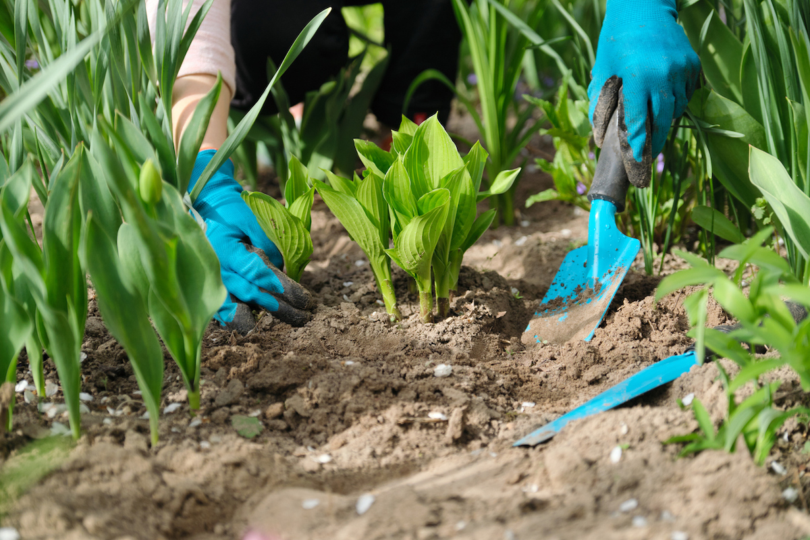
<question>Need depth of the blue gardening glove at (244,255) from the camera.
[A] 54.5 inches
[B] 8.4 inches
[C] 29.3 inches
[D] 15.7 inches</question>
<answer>C</answer>
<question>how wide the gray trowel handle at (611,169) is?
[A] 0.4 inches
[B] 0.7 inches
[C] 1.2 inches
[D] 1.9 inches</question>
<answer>C</answer>
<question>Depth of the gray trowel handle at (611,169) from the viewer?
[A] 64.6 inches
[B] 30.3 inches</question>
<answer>B</answer>
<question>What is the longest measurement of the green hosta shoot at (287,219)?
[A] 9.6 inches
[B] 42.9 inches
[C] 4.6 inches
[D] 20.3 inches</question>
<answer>C</answer>
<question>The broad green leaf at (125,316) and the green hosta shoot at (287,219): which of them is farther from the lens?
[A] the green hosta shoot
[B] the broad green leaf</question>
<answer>A</answer>
